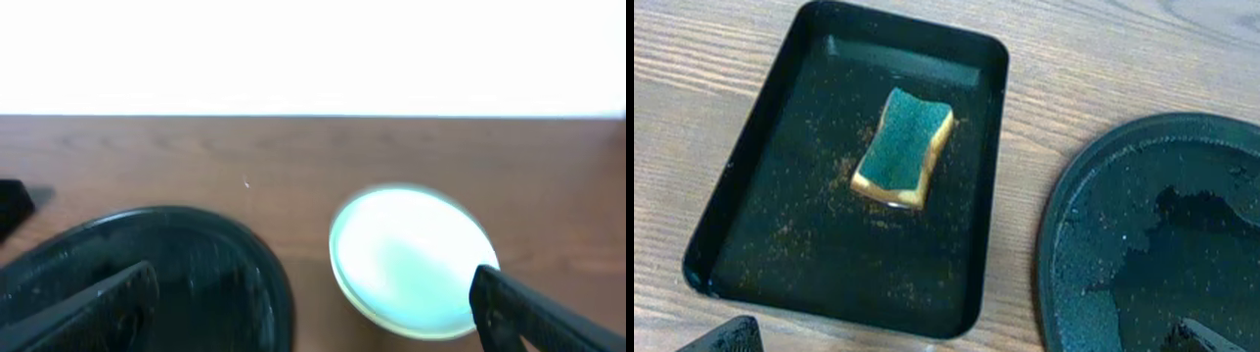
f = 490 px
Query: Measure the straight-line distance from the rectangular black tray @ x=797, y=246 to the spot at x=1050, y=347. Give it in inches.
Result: about 7.5 inches
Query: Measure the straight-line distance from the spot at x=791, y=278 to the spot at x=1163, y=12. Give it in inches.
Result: about 19.3 inches
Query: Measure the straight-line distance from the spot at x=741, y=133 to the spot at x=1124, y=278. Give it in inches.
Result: about 12.1 inches
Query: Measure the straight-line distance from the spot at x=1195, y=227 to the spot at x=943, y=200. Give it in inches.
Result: about 8.5 inches
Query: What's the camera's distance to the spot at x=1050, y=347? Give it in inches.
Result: about 13.1 inches
